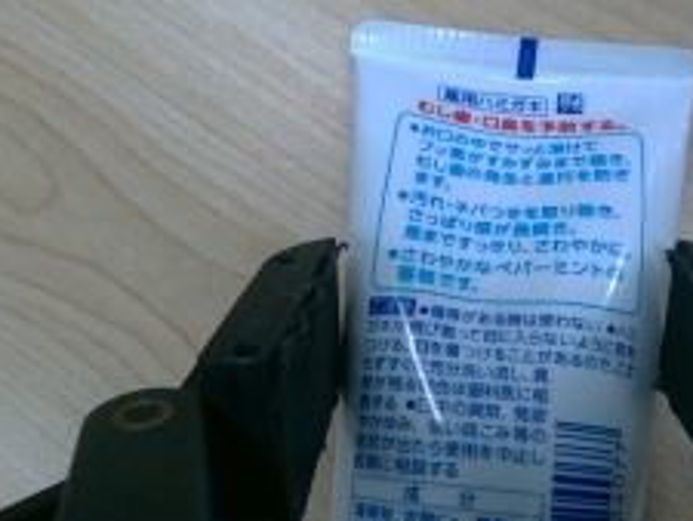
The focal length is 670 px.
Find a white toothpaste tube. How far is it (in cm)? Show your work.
Pixel: (506, 186)
Edges: (350, 317), (664, 330)
Span in pixels = √((664 − 350)² + (330 − 317)²) = 314 px
Actual span ≈ 4.2 cm
Distance from the camera = focal length × actual span ÷ span in pixels = 670 × 4.2 ÷ 314 = 9.0 cm
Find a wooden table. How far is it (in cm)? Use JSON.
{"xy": [23, 63], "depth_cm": 12.8}
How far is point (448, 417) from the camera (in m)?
0.092
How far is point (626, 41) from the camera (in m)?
0.125
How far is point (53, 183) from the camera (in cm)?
12.4
